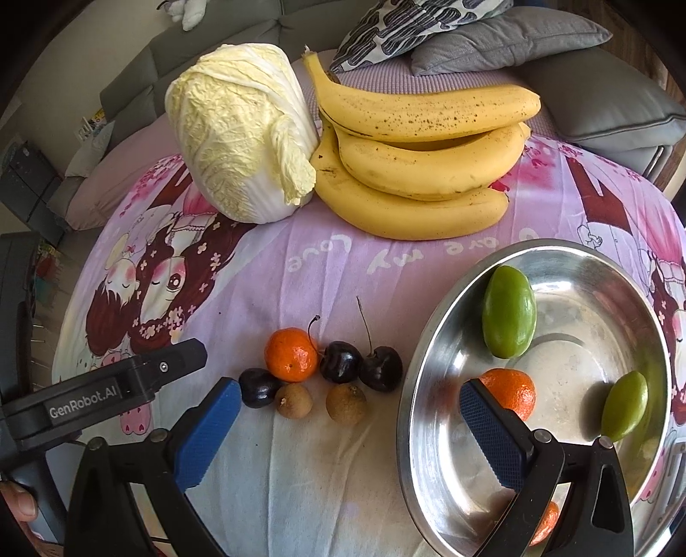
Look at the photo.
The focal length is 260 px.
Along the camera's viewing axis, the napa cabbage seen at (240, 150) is 13.9 cm out.
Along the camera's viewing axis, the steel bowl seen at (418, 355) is 13.9 cm out.
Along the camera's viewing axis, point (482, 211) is 18.2 cm out.
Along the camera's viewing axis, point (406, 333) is 17.6 cm out.
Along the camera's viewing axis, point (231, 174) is 15.5 cm out.
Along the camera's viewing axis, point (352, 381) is 16.7 cm out.
